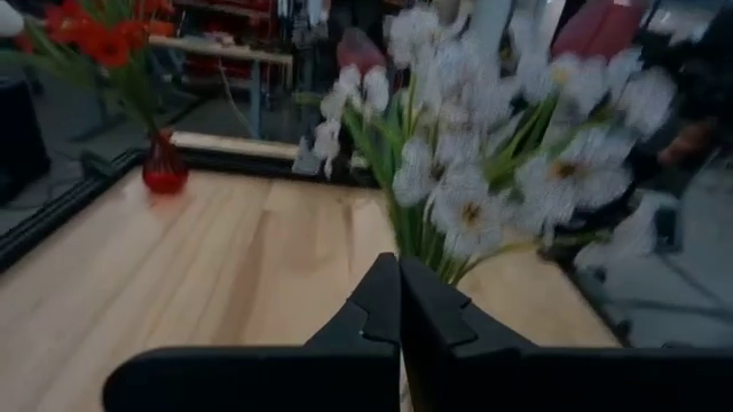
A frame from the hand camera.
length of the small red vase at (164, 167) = 94 mm
